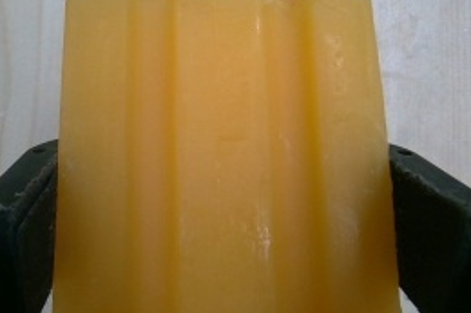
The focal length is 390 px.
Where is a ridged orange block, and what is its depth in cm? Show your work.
Location: (225, 230)
Edge pixels: (60, 170), (386, 170)
Size in the image = 386 - 60 = 326 px
Real size: about 6.5 cm
Depth = focal length * real size / size in the image = 390 * 6.5 / 326 = 7.8 cm
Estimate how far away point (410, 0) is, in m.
0.185
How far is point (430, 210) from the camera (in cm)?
7.1
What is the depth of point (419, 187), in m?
0.074
